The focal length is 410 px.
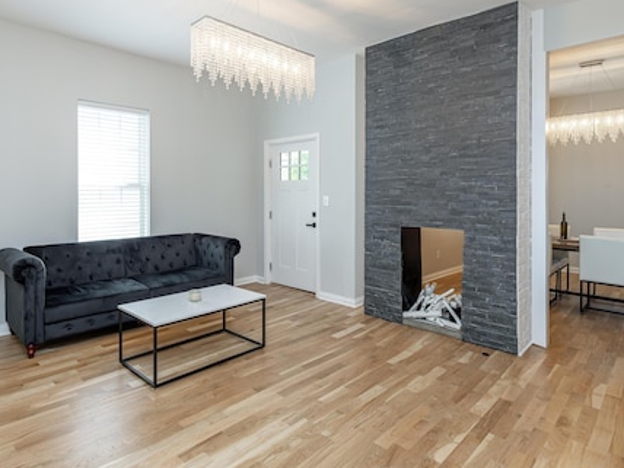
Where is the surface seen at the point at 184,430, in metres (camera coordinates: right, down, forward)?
(-0.71, 1.08, 2.29)

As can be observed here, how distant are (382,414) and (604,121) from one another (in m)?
4.50

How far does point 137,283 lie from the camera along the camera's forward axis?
3842 millimetres

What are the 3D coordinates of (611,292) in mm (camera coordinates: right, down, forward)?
(3703, 706, 5601)

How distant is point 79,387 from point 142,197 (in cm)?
237

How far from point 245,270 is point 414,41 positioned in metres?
3.48

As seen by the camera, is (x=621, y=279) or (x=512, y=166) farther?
(x=621, y=279)

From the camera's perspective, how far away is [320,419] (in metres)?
2.47

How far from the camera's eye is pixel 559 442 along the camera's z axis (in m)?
2.36

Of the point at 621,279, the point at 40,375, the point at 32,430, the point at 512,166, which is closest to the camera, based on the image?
the point at 32,430

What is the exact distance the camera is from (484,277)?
372 cm

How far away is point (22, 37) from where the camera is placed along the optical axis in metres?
3.46

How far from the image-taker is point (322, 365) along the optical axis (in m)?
3.21

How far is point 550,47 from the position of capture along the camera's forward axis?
3.56m

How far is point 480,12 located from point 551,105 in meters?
4.20

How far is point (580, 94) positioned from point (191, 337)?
21.7 feet

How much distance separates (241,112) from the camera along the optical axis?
17.9 ft

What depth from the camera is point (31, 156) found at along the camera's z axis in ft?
11.8

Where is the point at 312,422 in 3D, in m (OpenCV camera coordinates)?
(-0.01, 1.06, 2.44)

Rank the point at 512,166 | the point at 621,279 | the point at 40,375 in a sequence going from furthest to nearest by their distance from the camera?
the point at 621,279 > the point at 512,166 > the point at 40,375

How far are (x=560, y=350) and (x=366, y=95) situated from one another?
2895 mm

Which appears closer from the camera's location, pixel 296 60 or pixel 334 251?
pixel 296 60

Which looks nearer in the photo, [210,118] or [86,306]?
[86,306]
